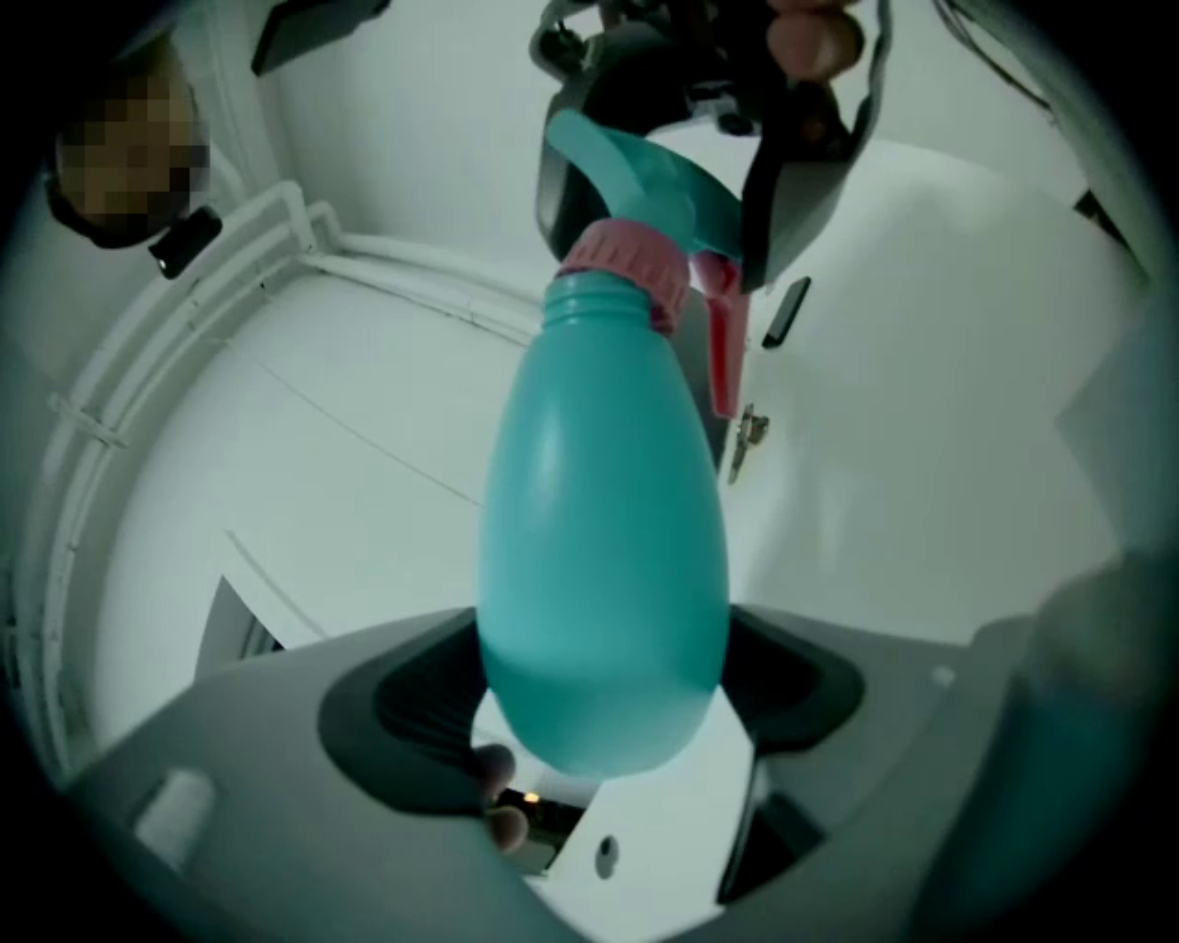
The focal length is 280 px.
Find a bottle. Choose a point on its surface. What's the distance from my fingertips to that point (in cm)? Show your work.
Where the fingertips would meet: at (613, 596), depth: about 11.0 cm
Bottle: at (603, 568), depth: about 6.1 cm
Forward = object depth - fingertip depth = 6.1 - 11.0 = -4.9 cm
Right of the fingertips: about -0.6 cm
Down from the fingertips: about -3.1 cm
Total distance = sqrt(forward^2 + right^2 + down^2) = sqrt((-4.9)^2 + (-0.6)^2 + (-3.1)^2) = 5.8 cm
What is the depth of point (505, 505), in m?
0.072
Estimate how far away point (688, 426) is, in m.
0.073
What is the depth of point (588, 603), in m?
0.061
